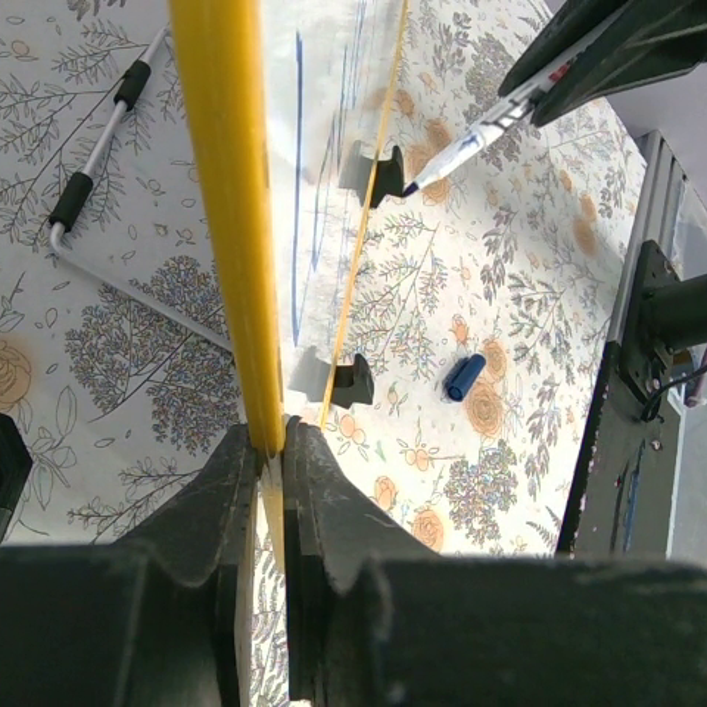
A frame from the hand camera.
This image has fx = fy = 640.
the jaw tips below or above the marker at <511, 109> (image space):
below
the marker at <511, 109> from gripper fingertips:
16 centimeters
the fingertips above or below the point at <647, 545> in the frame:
above
